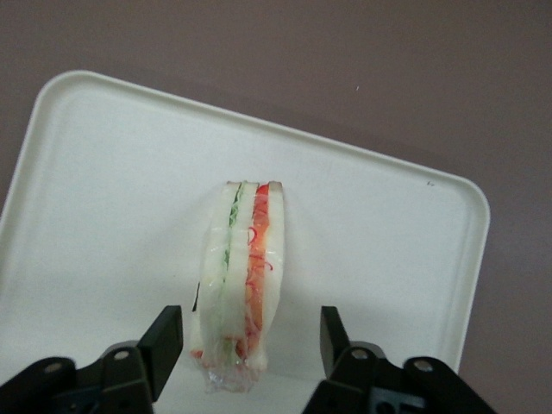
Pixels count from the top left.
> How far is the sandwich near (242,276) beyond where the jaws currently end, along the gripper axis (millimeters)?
31
